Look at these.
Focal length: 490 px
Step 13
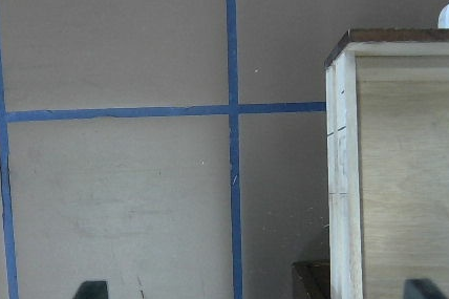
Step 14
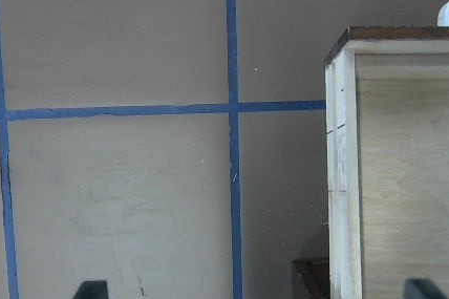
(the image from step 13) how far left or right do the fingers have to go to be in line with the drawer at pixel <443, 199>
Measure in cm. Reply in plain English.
16.4 centimeters right to line up with the drawer at pixel <443, 199>.
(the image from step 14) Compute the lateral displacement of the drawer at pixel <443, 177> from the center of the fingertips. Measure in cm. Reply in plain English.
I'd say 16.5 centimeters right.
